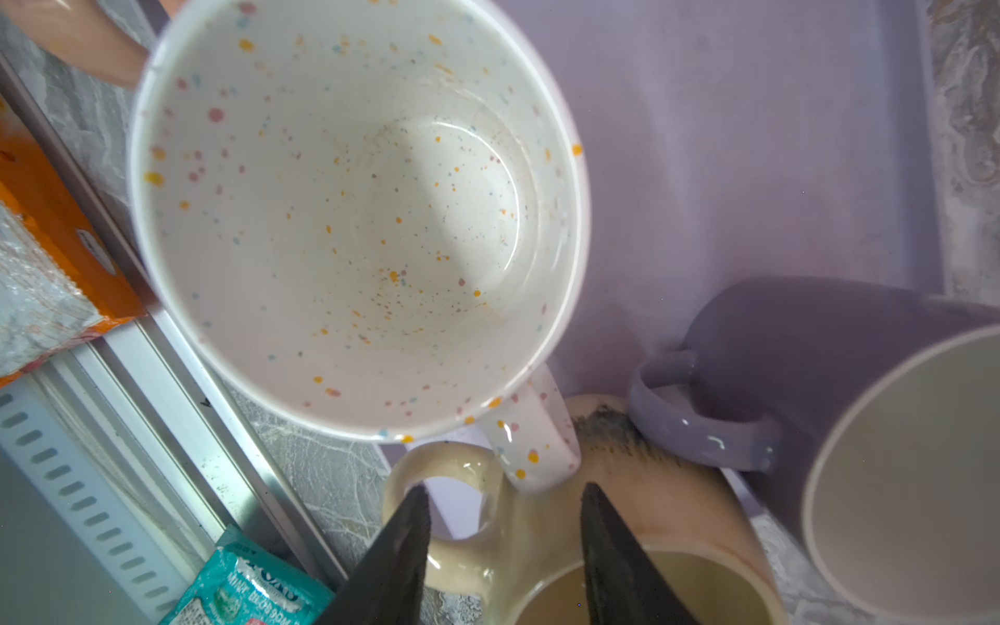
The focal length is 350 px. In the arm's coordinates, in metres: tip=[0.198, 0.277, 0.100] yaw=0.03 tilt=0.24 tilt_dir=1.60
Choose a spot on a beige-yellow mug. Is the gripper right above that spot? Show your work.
Beige-yellow mug: pixel (676, 514)
Going straight down, the gripper lands at: (498, 369)
Error right in the image ≈ 0.050 m
Error up in the image ≈ -0.005 m
Image right, in the arm's axes = (cos(yaw), sin(yaw)) = (cos(0.03), sin(0.03)) = (1.000, 0.030)
Image up, in the arm's axes = (-sin(yaw), cos(yaw)) = (-0.030, 1.000)
Move = error right * image right + error up * image up = 0.050 * (1.000, 0.030) + (-0.005) * (-0.030, 1.000) = (0.050, -0.004) m
Goal = tip + move = (0.198, 0.277) + (0.050, -0.004) = (0.248, 0.273) m
Length of the move = sqrt(0.050^2 + (-0.004)^2) = 0.050 m
Lined up (within 0.02 m)? 0.050 >= 0.02, so no
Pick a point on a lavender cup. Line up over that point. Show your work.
Lavender cup: pixel (811, 335)
Going straight down, the gripper lands at: (498, 369)
Error right in the image ≈ 0.100 m
Error up in the image ≈ 0.036 m
Image right, in the arm's axes = (cos(yaw), sin(yaw)) = (cos(0.03), sin(0.03)) = (1.000, 0.030)
Image up, in the arm's axes = (-sin(yaw), cos(yaw)) = (-0.030, 1.000)
Move = error right * image right + error up * image up = 0.100 * (1.000, 0.030) + 0.036 * (-0.030, 1.000) = (0.099, 0.039) m
Goal = tip + move = (0.198, 0.277) + (0.099, 0.039) = (0.297, 0.316) m
Length of the move = sqrt(0.099^2 + 0.039^2) = 0.106 m
Lined up before the move (within 0.02 m)? 0.106 >= 0.02, so no
